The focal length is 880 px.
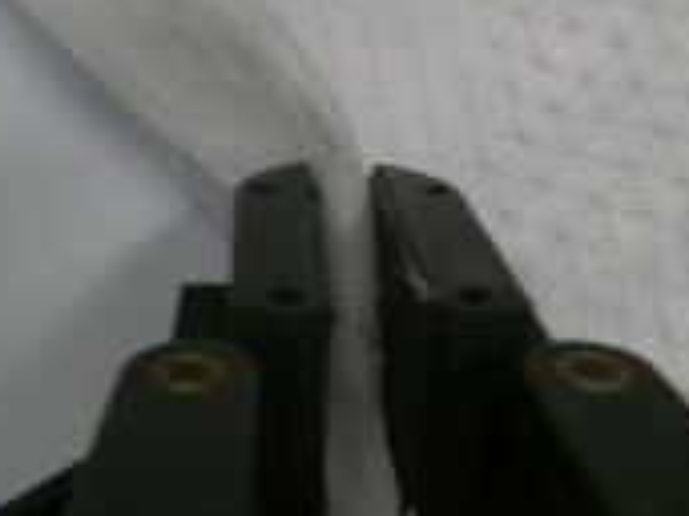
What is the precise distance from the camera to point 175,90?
0.381ft

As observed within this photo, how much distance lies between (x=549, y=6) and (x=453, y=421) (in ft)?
0.30

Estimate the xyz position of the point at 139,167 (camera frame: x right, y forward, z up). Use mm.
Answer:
(-28, 115, 12)

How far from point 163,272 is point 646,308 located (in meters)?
0.07

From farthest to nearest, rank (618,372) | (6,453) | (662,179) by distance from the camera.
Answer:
(662,179)
(6,453)
(618,372)

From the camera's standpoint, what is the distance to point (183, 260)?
0.379 ft

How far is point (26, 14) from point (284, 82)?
3.6 centimetres

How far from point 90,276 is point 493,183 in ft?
0.20

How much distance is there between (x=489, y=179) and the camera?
0.13 metres

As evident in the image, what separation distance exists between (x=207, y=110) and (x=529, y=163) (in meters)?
0.05

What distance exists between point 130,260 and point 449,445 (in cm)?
5.2

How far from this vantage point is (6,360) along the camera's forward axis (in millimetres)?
106

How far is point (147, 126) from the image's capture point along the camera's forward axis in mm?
112

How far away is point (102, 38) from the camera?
0.12 metres

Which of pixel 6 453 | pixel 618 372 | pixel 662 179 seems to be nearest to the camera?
pixel 618 372

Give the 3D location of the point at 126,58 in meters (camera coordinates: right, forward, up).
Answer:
(-0.030, 0.116, 0.027)

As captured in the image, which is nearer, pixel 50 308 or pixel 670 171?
pixel 50 308

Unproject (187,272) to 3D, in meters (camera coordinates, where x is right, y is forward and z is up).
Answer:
(-0.021, 0.116, -0.002)

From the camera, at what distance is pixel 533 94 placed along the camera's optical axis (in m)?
0.14

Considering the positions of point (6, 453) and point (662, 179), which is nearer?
point (6, 453)

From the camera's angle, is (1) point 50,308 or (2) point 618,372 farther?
(1) point 50,308

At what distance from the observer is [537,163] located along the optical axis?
137 mm

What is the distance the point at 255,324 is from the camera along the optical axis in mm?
78
